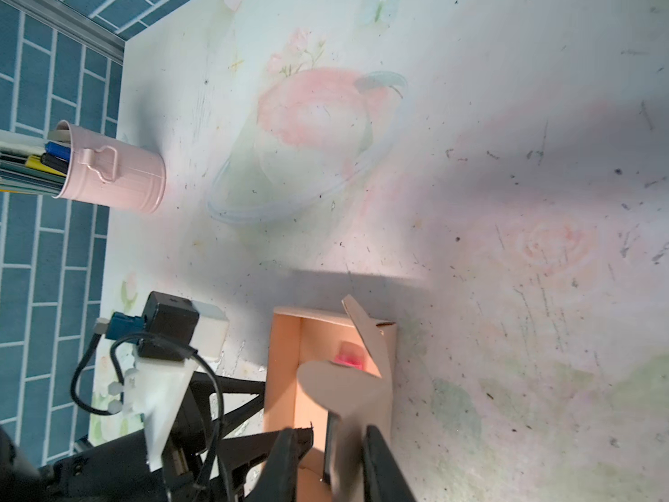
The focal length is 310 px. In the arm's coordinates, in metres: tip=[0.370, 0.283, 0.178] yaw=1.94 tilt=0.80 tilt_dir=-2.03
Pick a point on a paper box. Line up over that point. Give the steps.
Paper box: at (294, 406)
Going straight down, the gripper lands at: (449, 356)
Gap right in the image ~ -0.133 m
Gap up in the image ~ -0.055 m
Image right, in the arm's axes = (cos(yaw), sin(yaw)) = (cos(1.94), sin(1.94)) = (-0.361, 0.933)
Image up, in the arm's axes = (-sin(yaw), cos(yaw)) = (-0.933, -0.361)
Move = gap right * image right + gap up * image up = -0.133 * (-0.361, 0.933) + (-0.055) * (-0.933, -0.361) = (0.099, -0.104) m
New position = tip + move = (0.370, 0.283) + (0.099, -0.104) = (0.469, 0.179) m
Distance to move = sqrt(0.099**2 + (-0.104)**2) = 0.144 m
Lined up before moving (within 0.02 m)? 0.144 >= 0.02, so no
